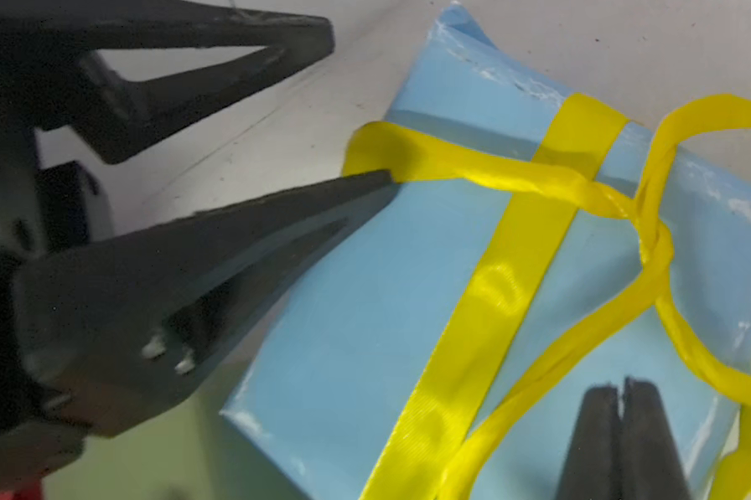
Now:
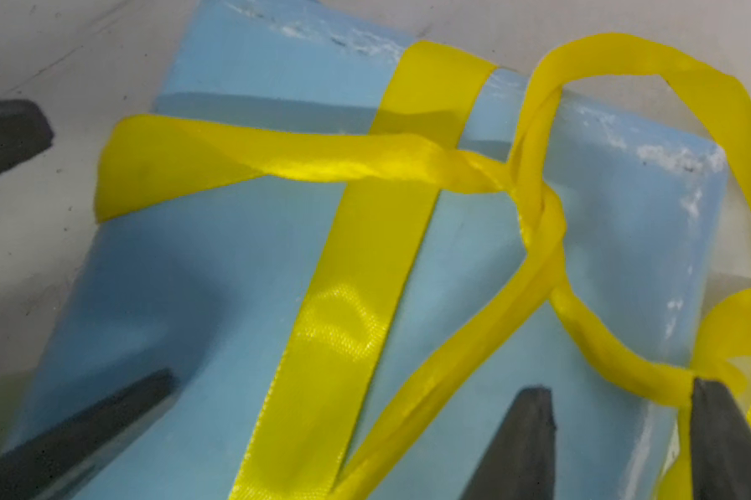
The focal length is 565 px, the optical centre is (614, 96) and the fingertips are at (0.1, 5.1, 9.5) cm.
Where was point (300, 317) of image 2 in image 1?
[472, 280]
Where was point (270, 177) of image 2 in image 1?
[463, 179]
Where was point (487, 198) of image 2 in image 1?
[614, 221]
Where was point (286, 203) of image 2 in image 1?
[470, 199]
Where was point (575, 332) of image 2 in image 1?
[670, 332]
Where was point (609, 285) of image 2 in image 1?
[695, 300]
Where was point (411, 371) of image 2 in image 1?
[551, 337]
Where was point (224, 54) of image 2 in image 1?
[439, 85]
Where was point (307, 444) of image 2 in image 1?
[466, 371]
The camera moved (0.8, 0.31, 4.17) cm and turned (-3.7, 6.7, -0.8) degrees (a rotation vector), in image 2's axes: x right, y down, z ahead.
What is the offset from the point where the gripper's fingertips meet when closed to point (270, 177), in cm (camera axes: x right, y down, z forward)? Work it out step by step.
Match in image 1: (463, 179)
Lens distortion: small
With the camera's turn undone = (463, 179) rotated by (3.7, -6.7, 0.8) degrees = (390, 142)
Disparity in x = 390 - 270 = 120 px
Pixels from centre = 390 - 614 = -224 px
Depth = (focal length * move right - pixels from centre * move ahead) / disparity = (565 * 0.8 - (-224) * 4.17) / 120 = (452 - (-934.08)) / 120 = 1386.08 / 120 = 11.6 cm
Right of the camera = (x - centre x) * depth / focal length = (270 - 614) * 11.6 / 565 = -7.1 cm
Down from the camera = (y - centre y) * depth / focal length = (177 - 96) * 11.6 / 565 = 1.7 cm
From the fingertips = (right, down, depth) - fingertips = (-7.1, 1.7, 11.6) - (0.1, 5.1, 9.5) = (-7.2, -3.4, 2.1) cm
Between the fingers? no
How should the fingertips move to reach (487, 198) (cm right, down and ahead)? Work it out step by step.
Match in image 1: (614, 221)
Lens distortion: small
With the camera's turn undone = (614, 221) rotated by (3.7, -6.7, 0.8) degrees = (547, 183)
Disparity in x = 547 - 487 = 60 px
Pixels from centre = 547 - 614 = -67 px
Depth = (focal length * move right - pixels from centre * move ahead) / disparity = (565 * 0.8 - (-67) * 4.17) / 60 = (452 - (-279.39)) / 60 = 731.39 / 60 = 12.2 cm
Right of the camera = (x - centre x) * depth / focal length = (487 - 614) * 12.2 / 565 = -2.7 cm
Down from the camera = (y - centre y) * depth / focal length = (198 - 96) * 12.2 / 565 = 2.2 cm
From the fingertips = (right, down, depth) - fingertips = (-2.7, 2.2, 12.2) - (0.1, 5.1, 9.5) = (-2.8, -2.9, 2.7) cm
Between the fingers? no
